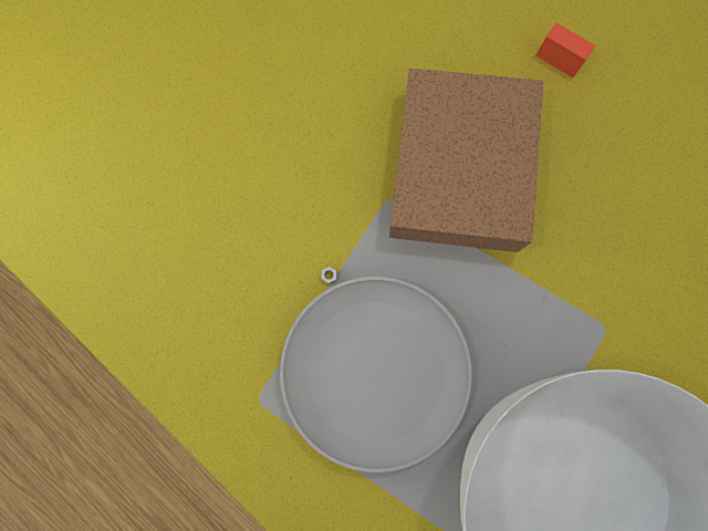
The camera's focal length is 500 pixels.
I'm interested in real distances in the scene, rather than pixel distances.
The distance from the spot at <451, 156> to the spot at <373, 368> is 0.24 m.
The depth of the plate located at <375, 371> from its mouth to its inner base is 0.02 m.
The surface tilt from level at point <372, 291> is 38°.
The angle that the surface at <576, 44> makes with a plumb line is 90°.
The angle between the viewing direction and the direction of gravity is 10°.
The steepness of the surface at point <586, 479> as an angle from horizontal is 0°.
